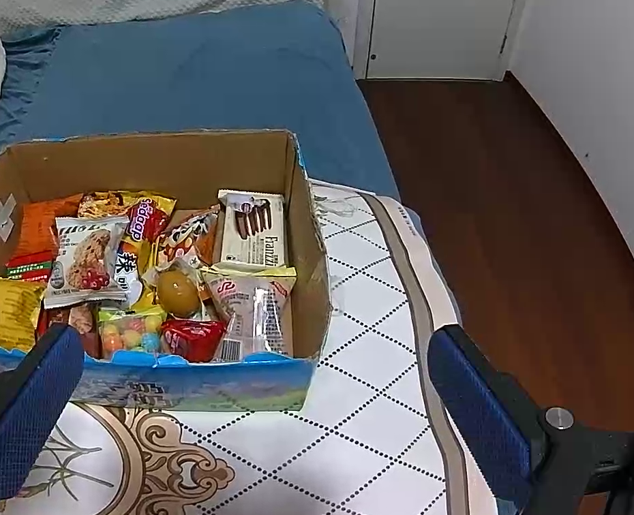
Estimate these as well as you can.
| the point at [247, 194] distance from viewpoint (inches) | 18.2 |
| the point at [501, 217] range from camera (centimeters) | 153.6 |
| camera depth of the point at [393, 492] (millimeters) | 316 |
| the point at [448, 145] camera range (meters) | 1.735 |
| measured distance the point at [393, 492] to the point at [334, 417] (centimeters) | 8.8 |
